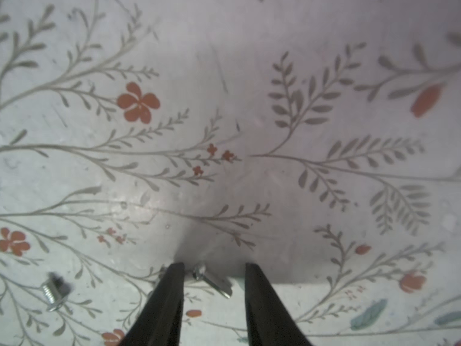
Q: What is the lateral distance, with direction, from the gripper tips to the small silver screw near (53, 296)?
A: 78 mm to the left.
Q: Guess how far the small silver screw near (53, 296) is from the lens.
A: 99 mm.
